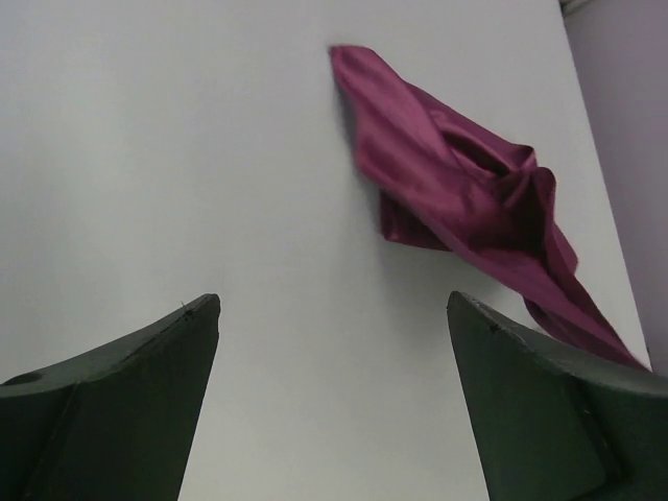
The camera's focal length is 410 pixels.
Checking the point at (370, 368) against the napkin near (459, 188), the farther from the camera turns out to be the napkin near (459, 188).
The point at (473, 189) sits 461 mm from the camera.
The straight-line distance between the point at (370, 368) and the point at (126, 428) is 321 mm.
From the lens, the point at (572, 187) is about 634 mm away.
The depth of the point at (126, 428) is 84 mm.
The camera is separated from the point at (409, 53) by 485 mm.
